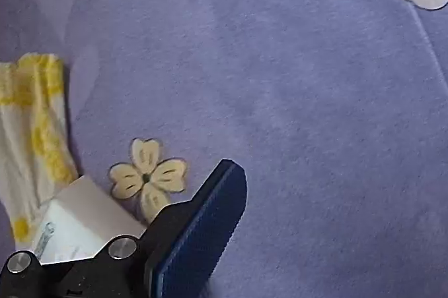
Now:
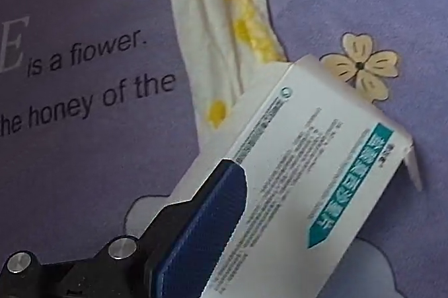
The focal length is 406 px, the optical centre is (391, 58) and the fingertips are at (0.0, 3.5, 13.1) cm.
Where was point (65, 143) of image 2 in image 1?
out of view
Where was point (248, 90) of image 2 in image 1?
[43, 205]
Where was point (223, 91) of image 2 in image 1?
[24, 207]
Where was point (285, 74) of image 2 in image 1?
[48, 207]
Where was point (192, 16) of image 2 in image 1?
out of view
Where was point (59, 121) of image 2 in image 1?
out of view
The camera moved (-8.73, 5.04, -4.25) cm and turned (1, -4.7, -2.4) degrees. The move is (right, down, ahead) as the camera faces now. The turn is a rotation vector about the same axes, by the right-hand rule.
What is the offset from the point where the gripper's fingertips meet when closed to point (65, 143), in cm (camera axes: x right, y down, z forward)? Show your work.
In image 1: out of view, so can't triangulate
Estimated depth ≈ 15.9 cm
Right of the camera ≈ -17.2 cm
Down from the camera ≈ 4.5 cm
Offset = (right, down, depth) - fingertips = (-17.2, 4.5, 15.9) - (0.0, 3.5, 13.1) = (-17.2, 1.0, 2.8) cm
Between the fingers? no
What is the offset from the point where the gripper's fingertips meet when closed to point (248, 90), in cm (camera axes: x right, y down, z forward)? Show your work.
In image 1: (43, 205)
Lens distortion: too large to triangulate
Estimated depth ≈ 17.7 cm
Right of the camera ≈ -6.6 cm
Down from the camera ≈ 1.5 cm
Offset = (right, down, depth) - fingertips = (-6.6, 1.5, 17.7) - (0.0, 3.5, 13.1) = (-6.6, -2.0, 4.6) cm
Between the fingers? no
